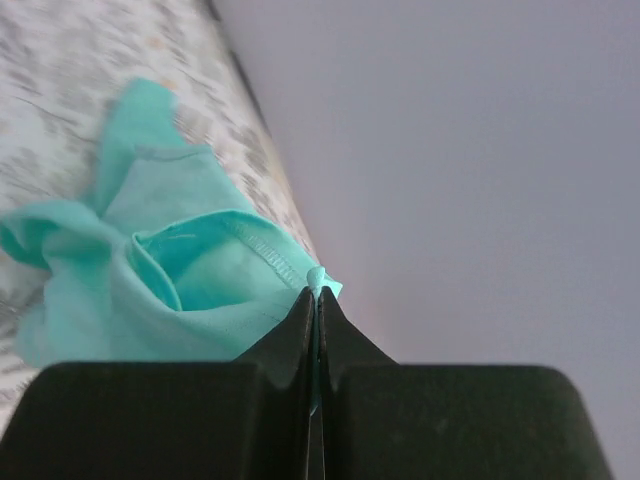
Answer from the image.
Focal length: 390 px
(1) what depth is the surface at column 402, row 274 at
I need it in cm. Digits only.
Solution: 60.4
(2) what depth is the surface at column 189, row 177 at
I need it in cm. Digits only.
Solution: 35.2
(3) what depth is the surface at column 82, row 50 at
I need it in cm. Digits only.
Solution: 48.2
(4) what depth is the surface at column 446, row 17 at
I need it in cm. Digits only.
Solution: 41.0
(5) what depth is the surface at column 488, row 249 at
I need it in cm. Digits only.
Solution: 50.2
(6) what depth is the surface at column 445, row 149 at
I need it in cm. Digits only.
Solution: 47.6
